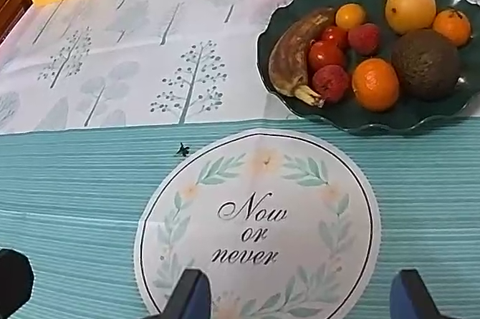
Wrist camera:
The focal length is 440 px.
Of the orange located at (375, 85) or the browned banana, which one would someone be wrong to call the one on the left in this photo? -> the orange
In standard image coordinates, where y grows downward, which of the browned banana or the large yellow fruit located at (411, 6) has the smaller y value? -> the large yellow fruit
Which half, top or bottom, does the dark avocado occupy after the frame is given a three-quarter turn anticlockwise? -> bottom
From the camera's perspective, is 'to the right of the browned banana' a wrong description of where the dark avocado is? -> no
